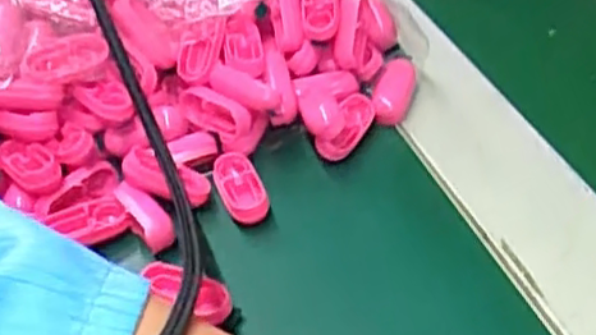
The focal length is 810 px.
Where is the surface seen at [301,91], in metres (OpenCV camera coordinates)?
(0.002, -0.032, 0.343)

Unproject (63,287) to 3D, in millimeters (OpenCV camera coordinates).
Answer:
(-57, 29, 202)

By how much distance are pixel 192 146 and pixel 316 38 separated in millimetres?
71

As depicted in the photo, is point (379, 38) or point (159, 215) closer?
point (159, 215)

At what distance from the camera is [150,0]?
1.081 feet

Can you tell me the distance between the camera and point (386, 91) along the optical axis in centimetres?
34.9

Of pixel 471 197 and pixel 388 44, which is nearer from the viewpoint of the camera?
pixel 471 197

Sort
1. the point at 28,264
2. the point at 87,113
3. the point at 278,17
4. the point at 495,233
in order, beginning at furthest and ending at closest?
1. the point at 278,17
2. the point at 87,113
3. the point at 495,233
4. the point at 28,264

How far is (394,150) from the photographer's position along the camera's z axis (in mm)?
331

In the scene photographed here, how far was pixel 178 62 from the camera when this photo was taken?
33.7 centimetres

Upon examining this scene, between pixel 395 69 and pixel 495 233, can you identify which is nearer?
pixel 495 233

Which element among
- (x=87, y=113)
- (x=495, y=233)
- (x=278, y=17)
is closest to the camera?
(x=495, y=233)

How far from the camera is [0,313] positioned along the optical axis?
19.1cm

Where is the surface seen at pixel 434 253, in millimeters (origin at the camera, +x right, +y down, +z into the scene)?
(54, 34, 317)

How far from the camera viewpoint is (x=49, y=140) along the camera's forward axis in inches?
12.70

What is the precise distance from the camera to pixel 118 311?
0.662ft

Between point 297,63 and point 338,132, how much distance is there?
0.05 metres

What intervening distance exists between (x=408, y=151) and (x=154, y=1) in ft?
0.39

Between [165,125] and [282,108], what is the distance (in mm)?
47

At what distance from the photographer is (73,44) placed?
0.33 metres

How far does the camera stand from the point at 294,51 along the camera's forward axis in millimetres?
353

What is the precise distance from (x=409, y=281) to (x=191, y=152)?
10.1 centimetres

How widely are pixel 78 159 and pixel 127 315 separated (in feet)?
0.44
